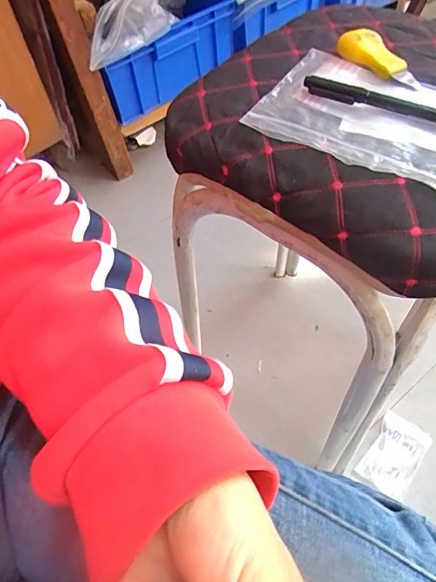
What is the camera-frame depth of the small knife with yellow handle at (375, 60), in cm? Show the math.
Edge pixels: (336, 43), (421, 85)
Physical span across the view ≈ 7.7 cm
Span in the image = √((421 - 336)² + (85 - 43)²) = 95 px
Focal length ≈ 420 px
Depth = focal length × physical span / span in the image = 420 × 7.7 / 95 = 34.0 cm
